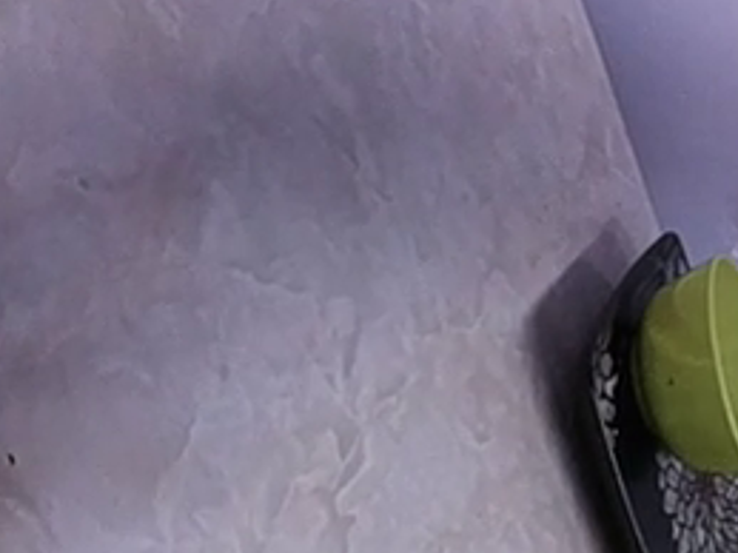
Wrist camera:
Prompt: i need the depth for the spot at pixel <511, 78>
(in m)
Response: approximately 0.479 m

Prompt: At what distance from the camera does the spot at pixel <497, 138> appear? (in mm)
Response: approximately 443 mm

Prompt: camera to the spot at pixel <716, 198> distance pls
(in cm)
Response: approximately 66.7 cm

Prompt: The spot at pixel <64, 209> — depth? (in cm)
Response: approximately 23.3 cm

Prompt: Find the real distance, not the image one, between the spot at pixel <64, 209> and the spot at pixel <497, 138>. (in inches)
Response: approximately 9.8 in

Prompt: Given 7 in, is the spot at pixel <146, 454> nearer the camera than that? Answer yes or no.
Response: no

